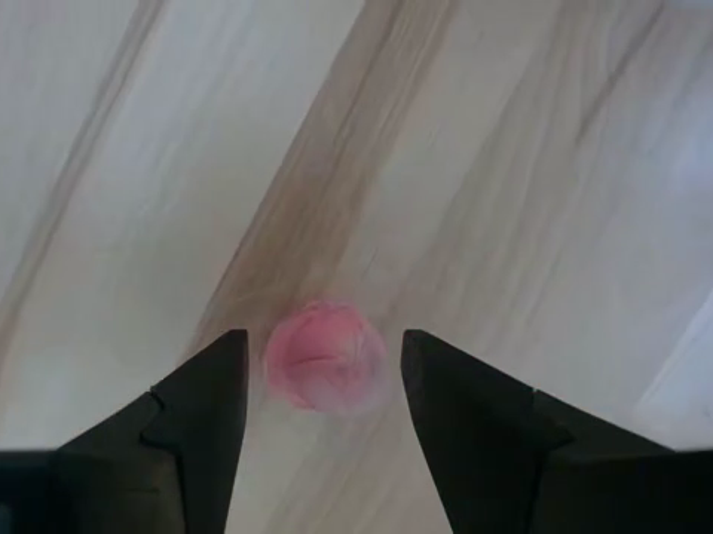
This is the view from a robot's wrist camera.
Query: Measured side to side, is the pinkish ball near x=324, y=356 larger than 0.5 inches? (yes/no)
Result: yes
